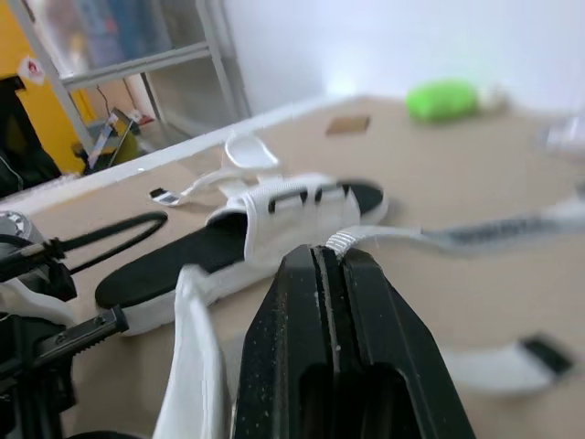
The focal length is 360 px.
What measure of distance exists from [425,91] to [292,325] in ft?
1.864

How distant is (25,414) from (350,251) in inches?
7.53

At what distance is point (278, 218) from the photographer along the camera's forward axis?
27.0cm

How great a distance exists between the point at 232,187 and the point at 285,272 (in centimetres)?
30.0

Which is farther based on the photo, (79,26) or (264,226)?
(79,26)

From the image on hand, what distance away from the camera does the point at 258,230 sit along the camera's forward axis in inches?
10.37

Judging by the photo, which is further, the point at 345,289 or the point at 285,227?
the point at 285,227

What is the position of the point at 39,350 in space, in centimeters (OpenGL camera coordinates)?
(-13.2, -6.8, -18.4)

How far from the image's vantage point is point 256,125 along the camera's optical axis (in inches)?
30.81

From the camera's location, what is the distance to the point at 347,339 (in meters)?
0.062

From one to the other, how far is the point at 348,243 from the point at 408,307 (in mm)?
26

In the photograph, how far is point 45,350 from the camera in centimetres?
18.3

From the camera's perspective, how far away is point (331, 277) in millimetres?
75

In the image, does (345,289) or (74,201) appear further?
(74,201)

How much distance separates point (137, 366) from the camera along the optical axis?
0.250 metres

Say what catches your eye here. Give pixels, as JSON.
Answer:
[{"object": "white strap", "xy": [475, 234]}]

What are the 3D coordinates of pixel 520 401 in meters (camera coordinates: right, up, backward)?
(0.119, -0.095, -0.185)

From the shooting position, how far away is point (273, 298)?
6.9 centimetres
